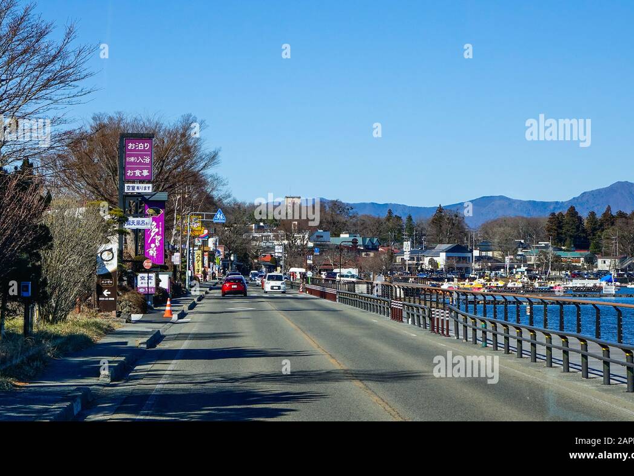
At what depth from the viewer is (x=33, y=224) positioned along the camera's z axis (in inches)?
632

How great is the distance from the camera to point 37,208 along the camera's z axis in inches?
643

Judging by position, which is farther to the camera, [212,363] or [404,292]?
[404,292]

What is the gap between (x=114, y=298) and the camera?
29756 mm

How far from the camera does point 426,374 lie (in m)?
14.9

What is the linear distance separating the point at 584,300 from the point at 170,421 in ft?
31.8

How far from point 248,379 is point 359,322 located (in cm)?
1693

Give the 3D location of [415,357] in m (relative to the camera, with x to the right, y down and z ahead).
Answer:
(2.20, 2.67, 18.17)

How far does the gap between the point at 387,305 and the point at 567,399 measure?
23.7 meters

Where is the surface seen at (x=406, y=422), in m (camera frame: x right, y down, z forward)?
(1.09, 2.24, 9.85)

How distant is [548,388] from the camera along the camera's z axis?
43.4ft

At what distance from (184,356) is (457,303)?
38.4 ft

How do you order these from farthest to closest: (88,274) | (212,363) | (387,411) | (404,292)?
(404,292) → (88,274) → (212,363) → (387,411)

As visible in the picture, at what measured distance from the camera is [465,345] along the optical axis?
21.4 m

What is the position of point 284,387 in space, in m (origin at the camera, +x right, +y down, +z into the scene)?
(-0.52, 2.39, 12.89)

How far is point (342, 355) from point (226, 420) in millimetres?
8545

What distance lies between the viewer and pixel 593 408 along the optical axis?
36.9ft

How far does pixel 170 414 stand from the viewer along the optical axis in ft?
34.2

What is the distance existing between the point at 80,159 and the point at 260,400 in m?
41.0

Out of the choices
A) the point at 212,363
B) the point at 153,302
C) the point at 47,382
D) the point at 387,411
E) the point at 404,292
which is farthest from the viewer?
the point at 153,302

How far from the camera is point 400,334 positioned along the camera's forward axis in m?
25.0

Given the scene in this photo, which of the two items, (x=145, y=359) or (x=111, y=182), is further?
(x=111, y=182)
